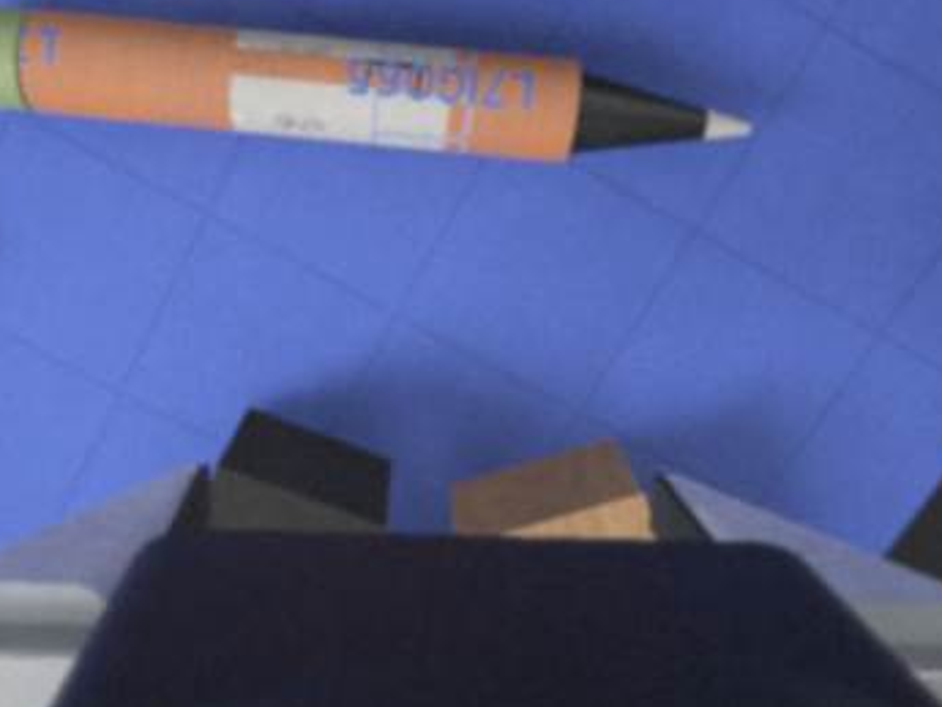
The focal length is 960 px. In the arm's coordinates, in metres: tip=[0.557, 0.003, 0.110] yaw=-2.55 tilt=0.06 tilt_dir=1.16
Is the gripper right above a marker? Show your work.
Marker: at (307, 85)
Going straight down, the gripper lands at: (428, 388)
Offset right in the picture ≈ -0.024 m
Offset up in the picture ≈ 0.062 m
Picture right, in the arm's axes = (cos(yaw), sin(yaw)) = (cos(-2.55), sin(-2.55)) = (-0.830, -0.558)
Picture up, in the arm's axes = (-sin(yaw), cos(yaw)) = (0.558, -0.830)
Move = offset right · picture right + offset up · picture up = -0.024 · (-0.830, -0.558) + 0.062 · (0.558, -0.830) = (0.055, -0.038) m
New position = tip + move = (0.557, 0.003) + (0.055, -0.038) = (0.612, -0.035) m
Distance to move = √(0.055² + (-0.038)²) = 0.067 m
Lined up (within 0.02 m)? 0.067 ≥ 0.02, so no
